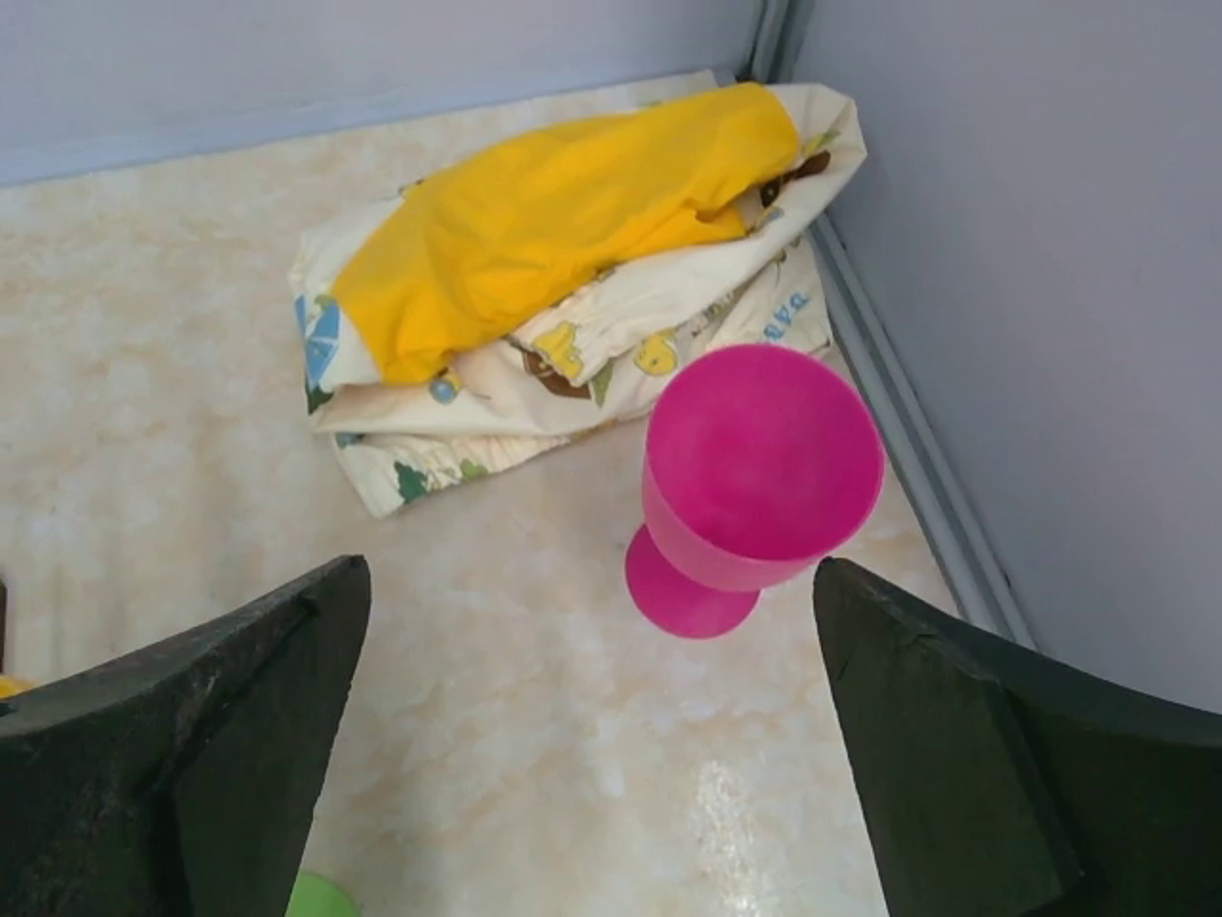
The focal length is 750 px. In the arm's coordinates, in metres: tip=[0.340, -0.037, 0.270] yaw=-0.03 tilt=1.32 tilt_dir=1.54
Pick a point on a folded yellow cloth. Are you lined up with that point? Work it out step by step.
Folded yellow cloth: pixel (573, 230)
Where the gripper would land if it went straight down: (584, 723)
Gap right in the image ≈ -0.012 m
Gap up in the image ≈ 0.258 m
Image right, in the arm's axes = (cos(yaw), sin(yaw)) = (cos(-0.03), sin(-0.03)) = (1.000, -0.030)
Image up, in the arm's axes = (-sin(yaw), cos(yaw)) = (0.030, 1.000)
Move = gap right × image right + gap up × image up = -0.012 × (1.000, -0.030) + 0.258 × (0.030, 1.000) = (-0.004, 0.258) m
Goal = tip + move = (0.340, -0.037) + (-0.004, 0.258) = (0.336, 0.221) m
Distance to move = √((-0.004)² + 0.258²) = 0.258 m
Lined up (within 0.02 m)? 0.258 ≥ 0.02, so no
